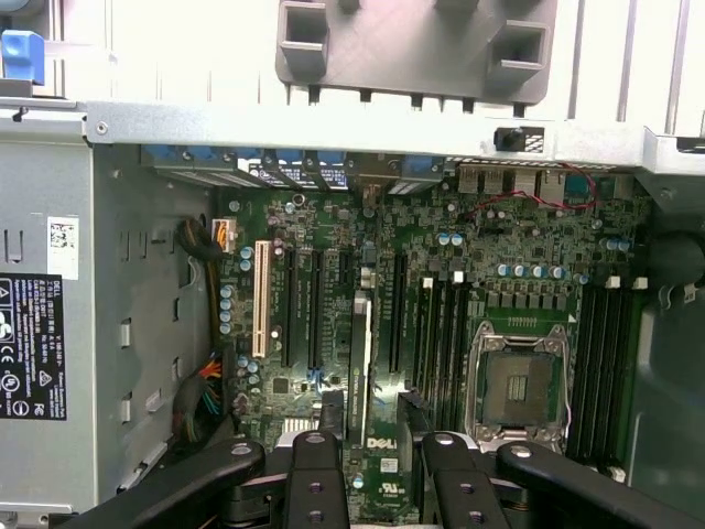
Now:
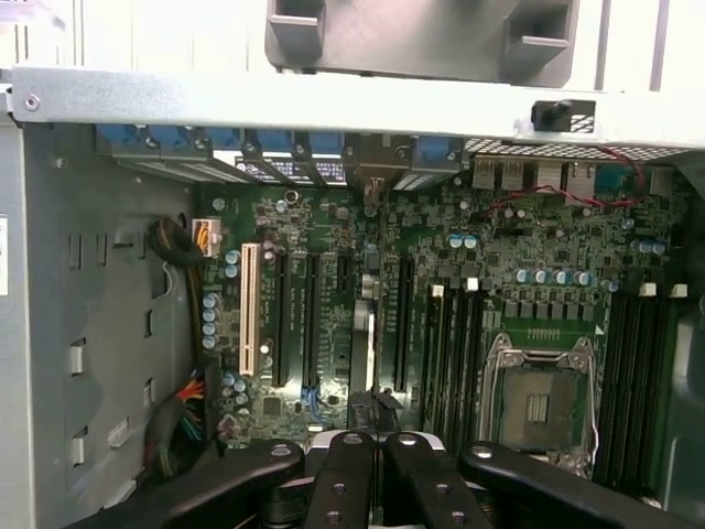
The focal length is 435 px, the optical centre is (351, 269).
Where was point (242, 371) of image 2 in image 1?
[255, 354]
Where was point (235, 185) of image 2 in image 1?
[249, 189]
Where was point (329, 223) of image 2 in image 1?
[332, 222]
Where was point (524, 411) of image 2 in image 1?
[505, 391]
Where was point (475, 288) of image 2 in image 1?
[460, 280]
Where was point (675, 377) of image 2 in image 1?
[639, 359]
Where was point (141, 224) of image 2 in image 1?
[172, 223]
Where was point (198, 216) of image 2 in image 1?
[217, 216]
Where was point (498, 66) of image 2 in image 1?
[482, 84]
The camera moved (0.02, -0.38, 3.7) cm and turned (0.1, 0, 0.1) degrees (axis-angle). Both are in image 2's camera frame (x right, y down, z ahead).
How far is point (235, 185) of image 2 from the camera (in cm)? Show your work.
Match in image 1: (249, 189)
Lens distortion: small
Without the rotation = (249, 189) rotated by (-0.1, 0, -0.1) degrees = (249, 190)
Disparity in x = 249 − 235 = 14 px
Pixels from centre = 249 − 351 = -102 px
Depth = (focal length × move right − pixels from centre × move ahead) / disparity = (435 × 0.02 − (-102) × 3.7) / 14 = (8.7 − (-377.4)) / 14 = 386.1 / 14 = 27.6 cm
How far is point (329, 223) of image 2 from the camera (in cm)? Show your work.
Match in image 1: (332, 222)
Lens distortion: small
Without the rotation = (332, 222) rotated by (-0.1, 0, -0.1) degrees = (332, 223)
Disparity in x = 332 − 329 = 3 px, too small to triangulate
Depth ≈ 28.6 cm
